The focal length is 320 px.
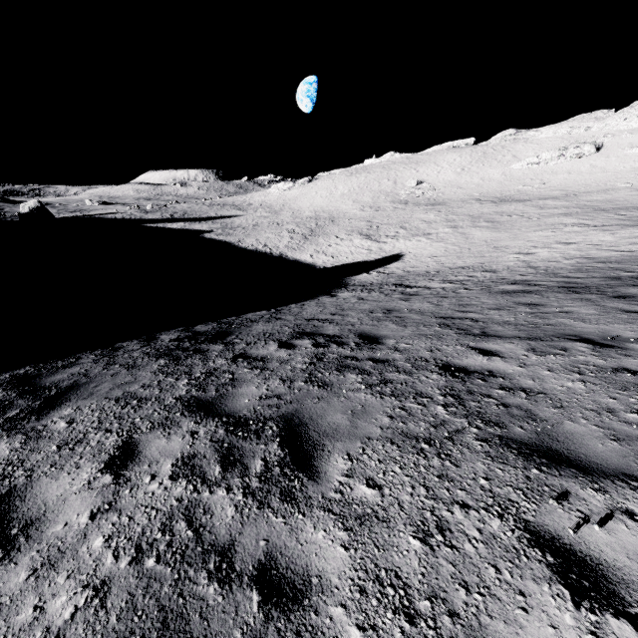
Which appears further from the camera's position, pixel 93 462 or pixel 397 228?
pixel 397 228

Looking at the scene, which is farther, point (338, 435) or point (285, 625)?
point (338, 435)

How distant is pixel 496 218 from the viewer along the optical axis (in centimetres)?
3697

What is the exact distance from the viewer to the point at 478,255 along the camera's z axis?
25609mm

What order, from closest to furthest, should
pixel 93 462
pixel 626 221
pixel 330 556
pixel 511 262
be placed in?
1. pixel 330 556
2. pixel 93 462
3. pixel 511 262
4. pixel 626 221

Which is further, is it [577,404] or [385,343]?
[385,343]

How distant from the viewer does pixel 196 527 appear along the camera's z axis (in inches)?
104

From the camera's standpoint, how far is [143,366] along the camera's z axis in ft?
21.2

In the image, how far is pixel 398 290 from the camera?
674 inches

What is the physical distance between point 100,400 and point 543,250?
26621mm

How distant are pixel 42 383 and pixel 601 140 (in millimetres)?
80587

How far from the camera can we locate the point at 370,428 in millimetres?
3740

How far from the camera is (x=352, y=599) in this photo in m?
2.08

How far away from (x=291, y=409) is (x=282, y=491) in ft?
4.62

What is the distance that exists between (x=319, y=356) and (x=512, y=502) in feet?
13.6

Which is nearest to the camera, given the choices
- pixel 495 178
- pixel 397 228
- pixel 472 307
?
pixel 472 307

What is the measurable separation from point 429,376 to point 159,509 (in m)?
3.99

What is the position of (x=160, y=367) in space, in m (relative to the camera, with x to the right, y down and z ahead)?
(-3.15, 0.96, 6.36)

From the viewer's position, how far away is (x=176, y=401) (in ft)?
15.6

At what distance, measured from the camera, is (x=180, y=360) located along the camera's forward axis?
266 inches

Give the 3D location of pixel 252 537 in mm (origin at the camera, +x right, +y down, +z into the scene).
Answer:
(-526, 1738, 2533)

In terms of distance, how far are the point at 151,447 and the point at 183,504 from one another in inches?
43.9

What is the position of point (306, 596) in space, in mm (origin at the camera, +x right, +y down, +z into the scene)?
(-83, 1846, 2121)
